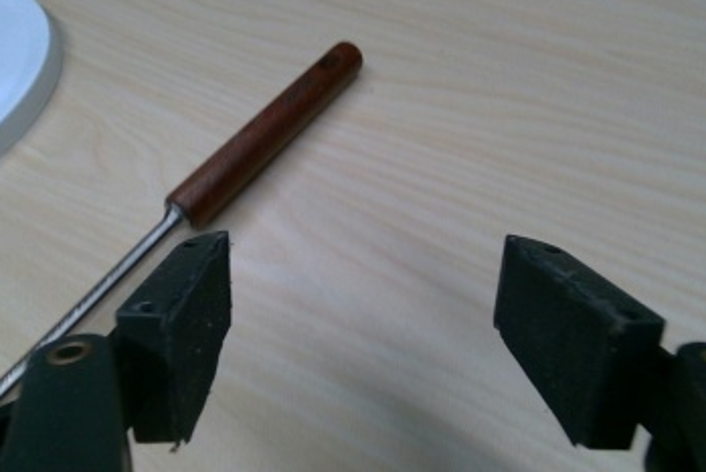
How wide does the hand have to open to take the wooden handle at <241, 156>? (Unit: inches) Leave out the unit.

0.7

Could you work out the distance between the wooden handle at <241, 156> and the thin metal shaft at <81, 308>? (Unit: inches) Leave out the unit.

3.4

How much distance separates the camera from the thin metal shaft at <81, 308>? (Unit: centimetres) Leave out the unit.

16.3

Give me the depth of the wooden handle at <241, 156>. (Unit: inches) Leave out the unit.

7.3

